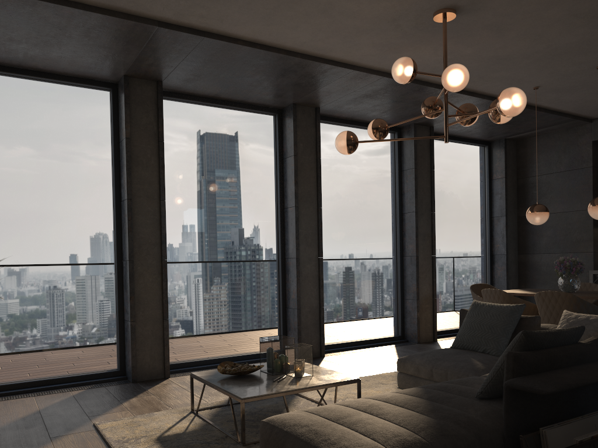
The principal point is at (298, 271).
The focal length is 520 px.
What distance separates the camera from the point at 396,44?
4540mm

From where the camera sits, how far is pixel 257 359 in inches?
237

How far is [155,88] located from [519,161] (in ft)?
18.9

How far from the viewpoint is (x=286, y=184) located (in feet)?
20.3

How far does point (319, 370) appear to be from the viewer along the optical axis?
3.96m

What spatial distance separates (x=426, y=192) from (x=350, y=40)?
315 cm

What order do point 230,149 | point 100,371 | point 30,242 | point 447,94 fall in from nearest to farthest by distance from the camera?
point 447,94 → point 30,242 → point 100,371 → point 230,149

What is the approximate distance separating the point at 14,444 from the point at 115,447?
29.1 inches

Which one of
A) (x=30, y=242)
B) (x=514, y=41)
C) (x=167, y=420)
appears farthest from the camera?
(x=30, y=242)

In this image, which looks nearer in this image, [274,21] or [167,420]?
[167,420]

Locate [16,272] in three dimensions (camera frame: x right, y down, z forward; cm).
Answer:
(-263, 1, 480)

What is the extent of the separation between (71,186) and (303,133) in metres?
2.64

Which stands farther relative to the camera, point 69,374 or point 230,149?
point 230,149

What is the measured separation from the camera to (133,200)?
5.09m

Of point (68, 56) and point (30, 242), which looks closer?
point (68, 56)

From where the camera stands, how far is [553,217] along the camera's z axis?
7.70m

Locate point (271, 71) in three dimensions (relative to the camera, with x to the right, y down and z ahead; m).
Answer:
(-0.27, -1.94, 4.99)

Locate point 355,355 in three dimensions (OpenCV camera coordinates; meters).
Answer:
(0.69, 1.03, 6.28)

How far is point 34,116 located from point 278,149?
2622mm

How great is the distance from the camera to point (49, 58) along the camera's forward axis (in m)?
4.56

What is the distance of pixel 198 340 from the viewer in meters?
5.72

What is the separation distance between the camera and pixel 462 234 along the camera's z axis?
794 centimetres

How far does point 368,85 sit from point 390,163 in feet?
6.11
